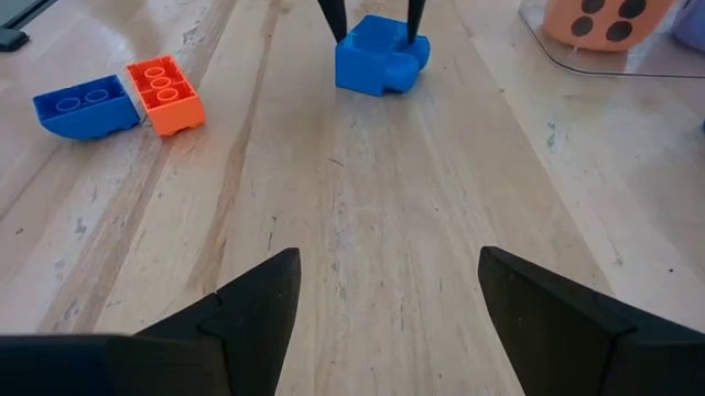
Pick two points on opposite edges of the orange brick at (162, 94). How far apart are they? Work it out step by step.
Actual span ≈ 3.1 cm
Opposite edges: (143, 104), (188, 83)
Span in the image = √((188 - 143)² + (104 - 83)²) = 50 px
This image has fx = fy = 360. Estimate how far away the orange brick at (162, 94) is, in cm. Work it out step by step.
Distance = focal length × actual span / span in the image = 360 × 3.1 / 50 = 22.3 cm
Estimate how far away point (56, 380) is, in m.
0.036
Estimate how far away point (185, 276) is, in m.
0.168
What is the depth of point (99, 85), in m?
0.230
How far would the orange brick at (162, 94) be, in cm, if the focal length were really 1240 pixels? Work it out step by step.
Distance = focal length × actual span / span in the image = 1240 × 3.1 / 50 = 76.9 cm
